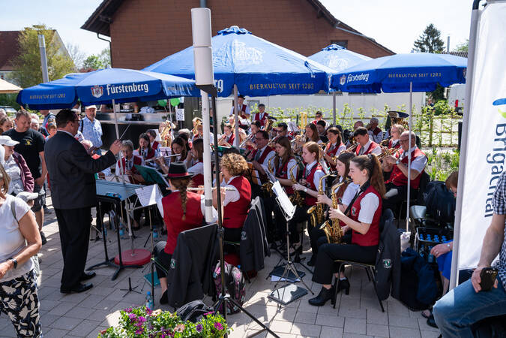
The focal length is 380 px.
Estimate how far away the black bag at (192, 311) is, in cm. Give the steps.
Endpoints: (180, 319), (205, 304)
True size ≈ 24.2 cm
Size in the image = √((205 - 180)² + (319 - 304)²) = 29 px
Distance from the camera = focal length · true size / size in the image = 380 · 24.2 / 29 = 317.1 cm
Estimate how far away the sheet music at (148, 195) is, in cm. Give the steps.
Endpoints: (138, 199), (160, 191)
True size ≈ 28.4 cm
Size in the image = √((160 - 138)² + (199 - 191)²) = 23 px
Distance from the camera = focal length · true size / size in the image = 380 · 28.4 / 23 = 469.2 cm
